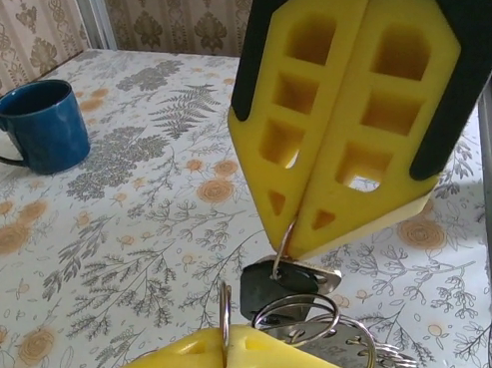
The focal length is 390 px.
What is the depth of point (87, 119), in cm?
57.5
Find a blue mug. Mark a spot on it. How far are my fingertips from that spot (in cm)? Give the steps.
Where the fingertips would meet: pixel (226, 347), depth: about 9.4 cm
Blue mug: pixel (39, 114), depth: about 41.6 cm
Ahead = object depth - fingertip depth = 41.6 - 9.4 = 32.2 cm
Right of the fingertips: about -19.5 cm
Down from the fingertips: about -13.2 cm
Straight-line distance = sqrt(ahead^2 + right^2 + down^2) = sqrt(32.2^2 + (-19.5)^2 + (-13.2)^2) = 39.9 cm
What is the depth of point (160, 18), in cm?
75.9
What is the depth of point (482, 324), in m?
0.275
